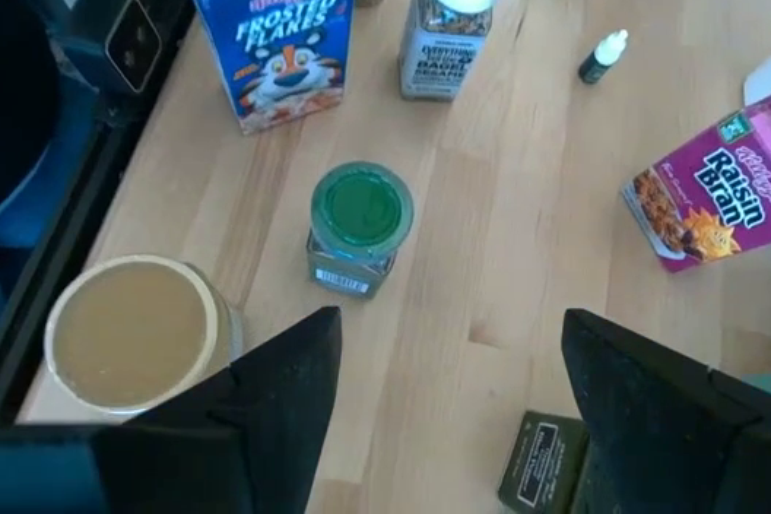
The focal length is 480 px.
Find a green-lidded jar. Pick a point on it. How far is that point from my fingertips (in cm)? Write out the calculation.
Where the fingertips would meet: pixel (457, 330), depth ≈ 10.9 cm
Green-lidded jar: pixel (361, 200), depth ≈ 20.5 cm
Forward = object depth − fingertip depth = 20.5 − 10.9 = 9.6 cm
Right of the fingertips ≈ -3.2 cm
Down from the fingertips ≈ -4.0 cm
Distance = √(forward² + right² + down²) = √(9.6² + (-3.2)² + (-4.0)²) = 10.9 cm
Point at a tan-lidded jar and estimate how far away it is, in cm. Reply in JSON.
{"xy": [143, 326], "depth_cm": 17.4}
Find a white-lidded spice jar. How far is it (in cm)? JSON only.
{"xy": [449, 24], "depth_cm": 26.7}
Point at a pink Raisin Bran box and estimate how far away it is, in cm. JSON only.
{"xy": [760, 178], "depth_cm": 24.9}
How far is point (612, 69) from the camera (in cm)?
38.7
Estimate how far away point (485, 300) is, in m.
0.316
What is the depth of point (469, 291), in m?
0.316
